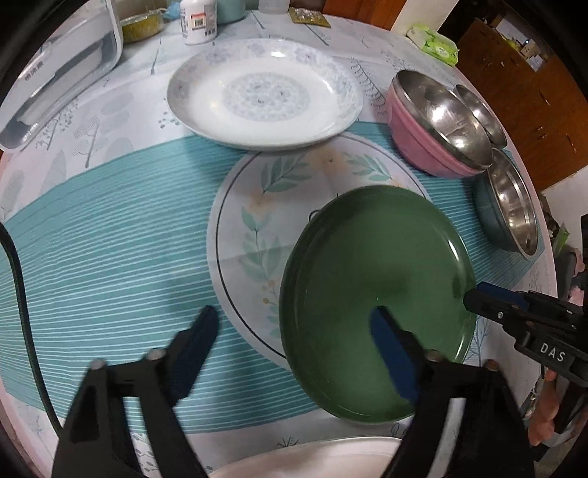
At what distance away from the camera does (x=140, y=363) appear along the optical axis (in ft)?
0.206

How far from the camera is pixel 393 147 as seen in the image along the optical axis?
19.5 cm

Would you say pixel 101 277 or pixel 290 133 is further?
pixel 290 133

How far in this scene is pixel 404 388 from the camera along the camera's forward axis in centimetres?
6.8

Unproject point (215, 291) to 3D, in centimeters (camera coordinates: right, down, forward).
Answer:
(-4.9, 2.7, 13.8)

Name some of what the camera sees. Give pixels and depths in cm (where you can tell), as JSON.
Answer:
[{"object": "white patterned plate", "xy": [263, 93], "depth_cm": 18.3}, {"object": "teal mat", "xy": [110, 235], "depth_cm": 13.0}, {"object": "pill bottle", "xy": [196, 20]}, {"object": "floral plate", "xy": [265, 205], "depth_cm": 15.7}]

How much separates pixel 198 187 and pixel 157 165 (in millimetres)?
45

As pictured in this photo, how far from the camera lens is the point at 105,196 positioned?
0.444ft

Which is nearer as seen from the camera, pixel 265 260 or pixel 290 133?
pixel 265 260

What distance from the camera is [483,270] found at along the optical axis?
18.5 cm

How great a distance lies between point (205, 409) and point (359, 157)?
232mm

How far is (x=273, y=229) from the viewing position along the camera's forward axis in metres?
0.154

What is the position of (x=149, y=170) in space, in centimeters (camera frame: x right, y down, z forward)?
(-11.5, -6.4, 14.7)

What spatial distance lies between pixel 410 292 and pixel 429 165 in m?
0.112

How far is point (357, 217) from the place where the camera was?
153mm

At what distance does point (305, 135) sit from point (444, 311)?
0.192 m

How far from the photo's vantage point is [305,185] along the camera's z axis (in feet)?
0.543
